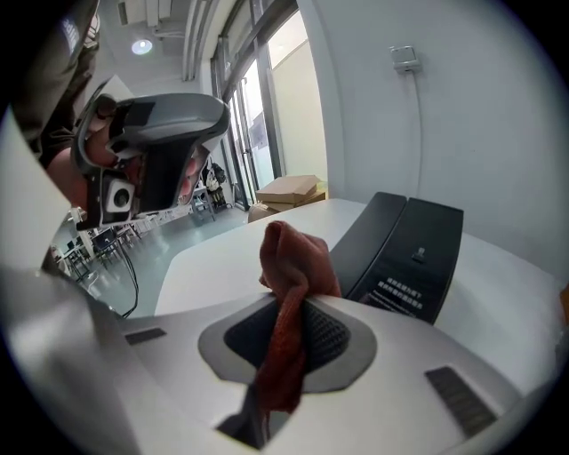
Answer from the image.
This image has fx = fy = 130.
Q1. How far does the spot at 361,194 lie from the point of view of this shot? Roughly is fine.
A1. 20 in

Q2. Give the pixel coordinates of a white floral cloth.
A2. white floral cloth not found

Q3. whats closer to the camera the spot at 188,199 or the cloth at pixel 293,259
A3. the cloth at pixel 293,259

